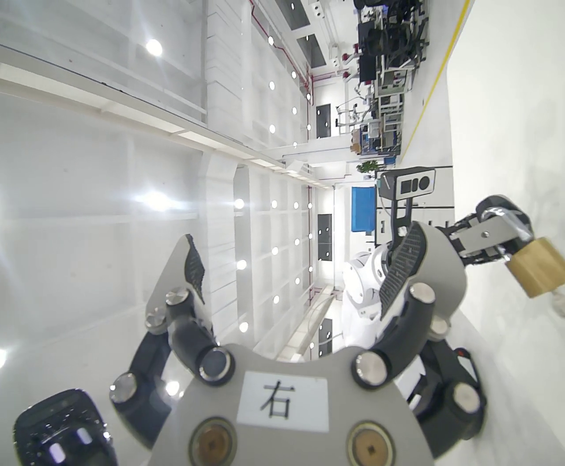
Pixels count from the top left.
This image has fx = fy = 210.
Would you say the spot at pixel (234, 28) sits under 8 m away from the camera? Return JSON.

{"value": true}

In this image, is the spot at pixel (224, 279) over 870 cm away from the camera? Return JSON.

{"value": false}

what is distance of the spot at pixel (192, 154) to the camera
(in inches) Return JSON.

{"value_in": 156.4}

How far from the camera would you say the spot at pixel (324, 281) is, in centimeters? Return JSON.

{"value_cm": 651.5}

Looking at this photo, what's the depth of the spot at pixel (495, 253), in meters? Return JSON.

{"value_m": 0.179}

